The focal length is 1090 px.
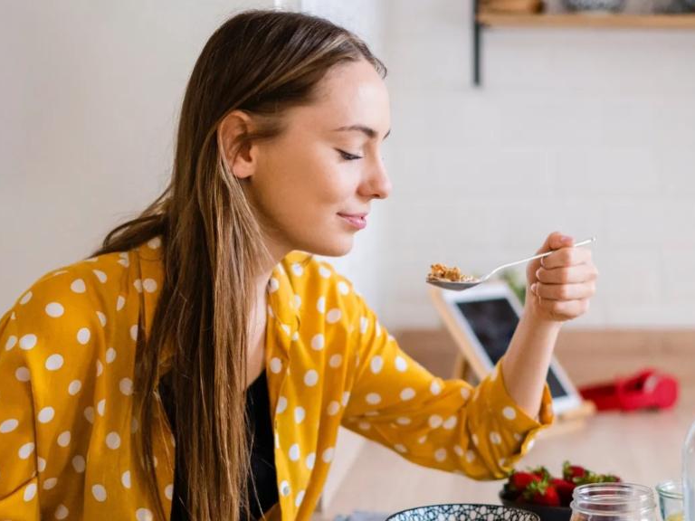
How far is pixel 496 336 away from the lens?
90.2 inches

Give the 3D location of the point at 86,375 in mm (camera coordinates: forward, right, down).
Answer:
(1247, -298, 132)

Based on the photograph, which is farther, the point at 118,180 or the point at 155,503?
the point at 118,180

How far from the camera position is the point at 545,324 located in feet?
4.41

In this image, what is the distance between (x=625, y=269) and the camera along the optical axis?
8.34 ft

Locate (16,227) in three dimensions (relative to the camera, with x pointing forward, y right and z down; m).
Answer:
(1.57, -0.48, -0.05)

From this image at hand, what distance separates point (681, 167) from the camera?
8.25 feet

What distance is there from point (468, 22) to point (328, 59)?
1.31 m

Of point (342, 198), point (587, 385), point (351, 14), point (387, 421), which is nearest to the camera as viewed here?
point (342, 198)

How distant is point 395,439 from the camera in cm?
154

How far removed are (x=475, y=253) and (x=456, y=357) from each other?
0.81 feet

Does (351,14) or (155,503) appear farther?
(351,14)

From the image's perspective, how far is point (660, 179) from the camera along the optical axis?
252cm

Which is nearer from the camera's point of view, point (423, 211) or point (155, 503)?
point (155, 503)

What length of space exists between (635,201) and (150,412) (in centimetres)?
158

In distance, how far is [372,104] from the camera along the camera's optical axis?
1266mm

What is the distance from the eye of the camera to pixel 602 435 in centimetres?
213

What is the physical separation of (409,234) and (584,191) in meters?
0.41

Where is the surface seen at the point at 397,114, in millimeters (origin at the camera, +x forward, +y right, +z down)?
(2519, 116, -337)

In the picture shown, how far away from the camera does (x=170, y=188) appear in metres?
1.35

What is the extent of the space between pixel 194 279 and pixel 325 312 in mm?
251

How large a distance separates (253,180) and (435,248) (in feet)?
4.29

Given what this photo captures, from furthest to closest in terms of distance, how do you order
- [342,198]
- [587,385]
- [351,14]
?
[587,385] > [351,14] > [342,198]
